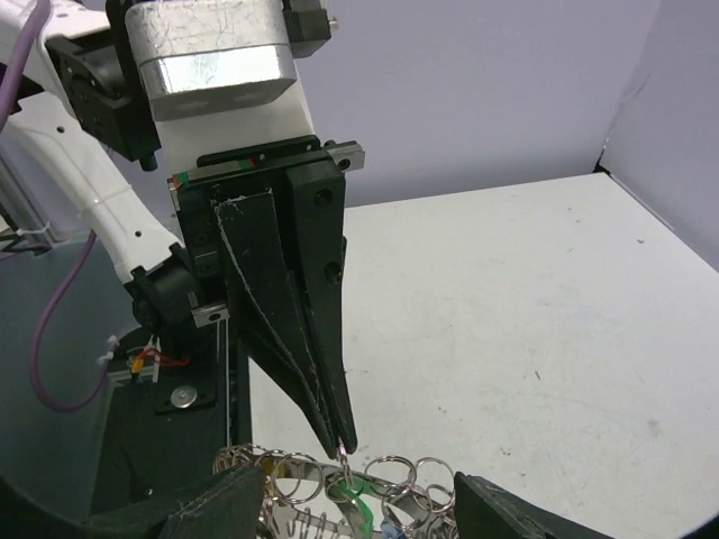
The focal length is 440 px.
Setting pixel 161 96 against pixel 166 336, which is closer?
pixel 161 96

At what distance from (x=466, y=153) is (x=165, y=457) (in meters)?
0.665

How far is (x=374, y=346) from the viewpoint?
56.0cm

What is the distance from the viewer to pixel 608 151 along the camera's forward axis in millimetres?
850

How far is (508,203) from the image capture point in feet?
2.536

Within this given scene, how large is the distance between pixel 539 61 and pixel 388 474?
0.656 meters

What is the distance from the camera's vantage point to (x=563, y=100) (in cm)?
76.1

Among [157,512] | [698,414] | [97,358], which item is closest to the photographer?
[157,512]

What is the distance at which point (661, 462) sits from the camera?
0.447m

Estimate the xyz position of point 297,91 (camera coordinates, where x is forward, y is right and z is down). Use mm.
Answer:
(162, -22, -65)

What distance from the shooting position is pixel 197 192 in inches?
6.08

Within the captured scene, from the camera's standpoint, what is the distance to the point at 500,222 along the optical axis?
0.734m

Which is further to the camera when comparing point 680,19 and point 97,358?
point 680,19

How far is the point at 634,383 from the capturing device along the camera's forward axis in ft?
1.681

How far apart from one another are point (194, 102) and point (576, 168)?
899mm

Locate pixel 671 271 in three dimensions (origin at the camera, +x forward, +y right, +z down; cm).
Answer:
(64.1, 46.1, 0.5)

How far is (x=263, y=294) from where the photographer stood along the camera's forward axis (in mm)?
167

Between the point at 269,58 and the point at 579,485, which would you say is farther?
the point at 579,485

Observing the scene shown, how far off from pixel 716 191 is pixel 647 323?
0.853 feet

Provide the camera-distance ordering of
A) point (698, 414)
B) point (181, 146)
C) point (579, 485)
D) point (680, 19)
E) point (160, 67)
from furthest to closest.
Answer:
point (680, 19), point (698, 414), point (579, 485), point (181, 146), point (160, 67)

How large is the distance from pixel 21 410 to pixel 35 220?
0.326 meters

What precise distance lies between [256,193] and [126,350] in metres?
0.488

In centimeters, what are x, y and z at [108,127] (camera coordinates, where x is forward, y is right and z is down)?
(25.1, -14.3, -8.0)
